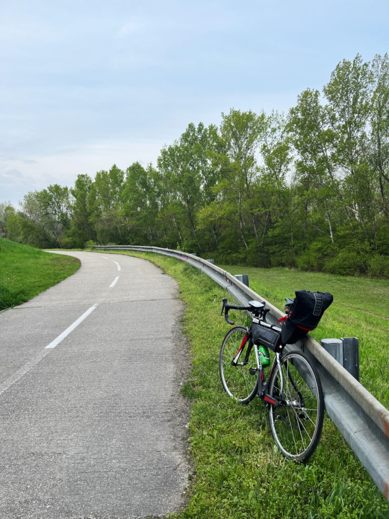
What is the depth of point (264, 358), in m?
3.682
